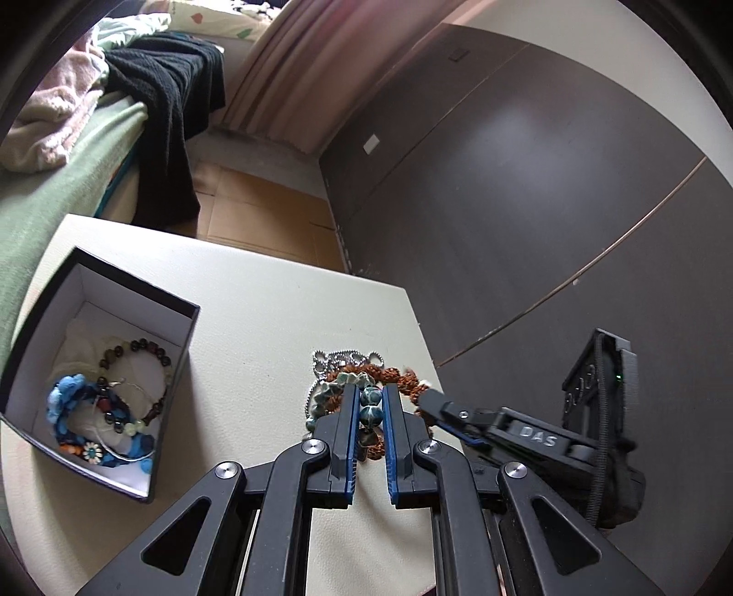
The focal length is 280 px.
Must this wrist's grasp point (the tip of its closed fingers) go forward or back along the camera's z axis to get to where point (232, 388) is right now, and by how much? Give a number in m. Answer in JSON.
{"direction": "forward", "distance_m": 0.057}

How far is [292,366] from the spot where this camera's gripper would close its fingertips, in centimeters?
11.9

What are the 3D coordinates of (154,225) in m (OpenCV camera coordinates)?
(-0.593, -0.259, 0.583)

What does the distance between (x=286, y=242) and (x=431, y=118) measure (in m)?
0.728

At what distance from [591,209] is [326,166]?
134.0 centimetres

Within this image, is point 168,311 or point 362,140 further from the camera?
point 362,140

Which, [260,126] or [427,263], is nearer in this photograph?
[427,263]

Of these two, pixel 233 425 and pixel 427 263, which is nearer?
pixel 233 425

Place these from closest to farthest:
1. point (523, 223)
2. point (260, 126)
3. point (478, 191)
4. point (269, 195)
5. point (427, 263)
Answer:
point (523, 223), point (478, 191), point (427, 263), point (269, 195), point (260, 126)

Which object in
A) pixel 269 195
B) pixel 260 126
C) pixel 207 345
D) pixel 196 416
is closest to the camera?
pixel 196 416

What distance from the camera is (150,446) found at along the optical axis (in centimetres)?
12.0

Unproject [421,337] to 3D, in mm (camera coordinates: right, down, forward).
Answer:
(69, 25, 362)

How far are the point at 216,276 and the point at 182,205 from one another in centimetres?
62.5

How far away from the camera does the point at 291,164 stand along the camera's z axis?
1.296 m

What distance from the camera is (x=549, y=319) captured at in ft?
1.728

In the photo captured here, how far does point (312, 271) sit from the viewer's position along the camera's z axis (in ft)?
1.005

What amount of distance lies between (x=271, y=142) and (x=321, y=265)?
2.865 feet

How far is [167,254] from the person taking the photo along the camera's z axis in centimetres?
19.9

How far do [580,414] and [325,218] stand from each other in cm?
124.0

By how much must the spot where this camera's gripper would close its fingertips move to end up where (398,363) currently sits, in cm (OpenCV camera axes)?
(3.4, 1.6, 18.2)

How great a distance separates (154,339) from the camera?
0.522 ft

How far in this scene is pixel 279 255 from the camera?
3.008 feet

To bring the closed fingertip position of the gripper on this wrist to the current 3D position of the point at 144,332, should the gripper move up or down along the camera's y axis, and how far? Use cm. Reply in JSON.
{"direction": "up", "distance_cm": 2.5}

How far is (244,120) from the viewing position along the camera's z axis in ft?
3.482

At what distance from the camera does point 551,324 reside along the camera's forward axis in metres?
0.520

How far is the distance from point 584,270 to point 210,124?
1.629m

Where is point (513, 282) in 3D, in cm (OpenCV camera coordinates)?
(34.3, -8.7, 60.3)
